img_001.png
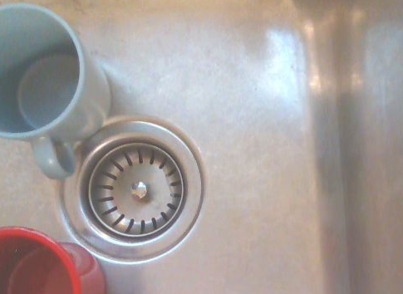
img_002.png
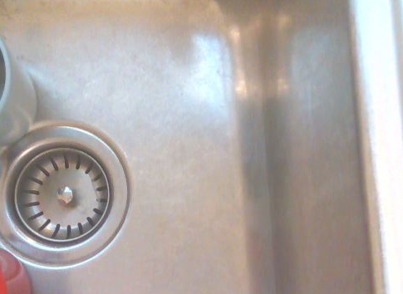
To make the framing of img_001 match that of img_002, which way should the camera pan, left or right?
Right
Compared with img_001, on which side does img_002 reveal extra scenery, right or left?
Right
